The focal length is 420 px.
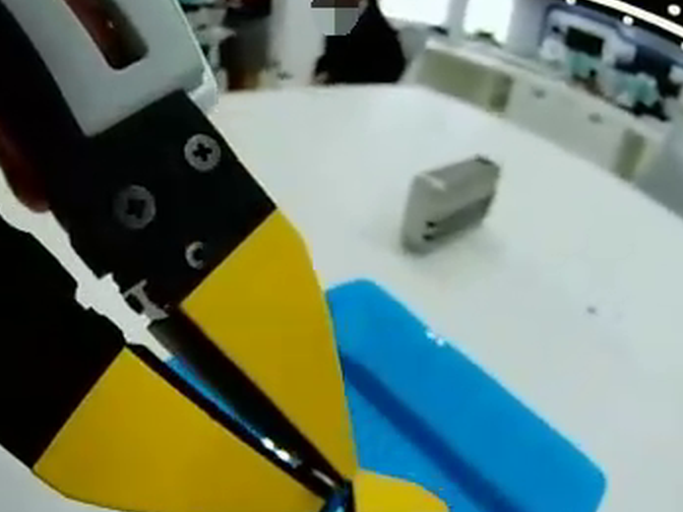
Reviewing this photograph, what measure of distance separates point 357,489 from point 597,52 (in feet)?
16.93

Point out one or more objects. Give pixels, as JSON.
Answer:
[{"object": "thin metal tweezers", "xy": [256, 426]}]

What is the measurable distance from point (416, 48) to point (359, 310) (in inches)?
119.03

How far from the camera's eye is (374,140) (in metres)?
0.60

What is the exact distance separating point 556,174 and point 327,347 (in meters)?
0.72

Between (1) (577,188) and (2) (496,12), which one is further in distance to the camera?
(2) (496,12)

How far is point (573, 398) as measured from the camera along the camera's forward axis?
24.7 cm

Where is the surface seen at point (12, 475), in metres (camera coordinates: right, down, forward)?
(-0.164, 0.110, 0.138)

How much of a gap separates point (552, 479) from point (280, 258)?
0.18m

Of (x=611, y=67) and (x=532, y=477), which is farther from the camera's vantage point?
(x=611, y=67)

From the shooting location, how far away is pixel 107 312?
0.24 meters

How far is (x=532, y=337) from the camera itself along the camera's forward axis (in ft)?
0.96

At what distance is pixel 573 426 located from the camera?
227 millimetres

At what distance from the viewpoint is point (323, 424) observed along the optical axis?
63 mm

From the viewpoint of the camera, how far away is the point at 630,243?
1.586 ft

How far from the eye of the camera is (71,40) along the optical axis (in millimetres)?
41

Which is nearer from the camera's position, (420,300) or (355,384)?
(355,384)

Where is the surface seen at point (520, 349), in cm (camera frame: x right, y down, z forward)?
(13.3, 6.8, 28.1)
